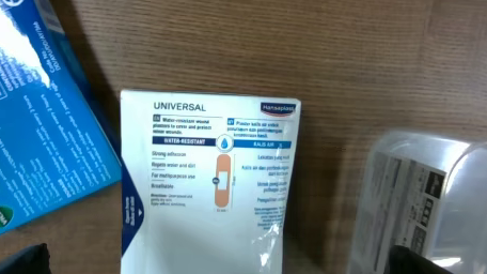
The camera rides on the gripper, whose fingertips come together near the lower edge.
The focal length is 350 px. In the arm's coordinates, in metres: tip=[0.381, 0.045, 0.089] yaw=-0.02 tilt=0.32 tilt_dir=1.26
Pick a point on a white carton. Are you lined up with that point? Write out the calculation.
White carton: at (208, 143)
Going straight down, the gripper lands at: (205, 195)
Error right in the image ≈ 0.002 m
Error up in the image ≈ 0.023 m
Image right, in the arm's axes = (cos(yaw), sin(yaw)) = (cos(-0.02), sin(-0.02)) = (1.000, -0.020)
Image up, in the arm's axes = (-sin(yaw), cos(yaw)) = (0.020, 1.000)
Move = error right × image right + error up × image up = 0.002 × (1.000, -0.020) + 0.023 × (0.020, 1.000) = (0.002, 0.023) m
Goal = tip + move = (0.381, 0.045) + (0.002, 0.023) = (0.383, 0.068) m
Length of the move = √(0.002² + 0.023²) = 0.023 m
Lined up (within 0.02 m)? 0.023 ≥ 0.02, so no
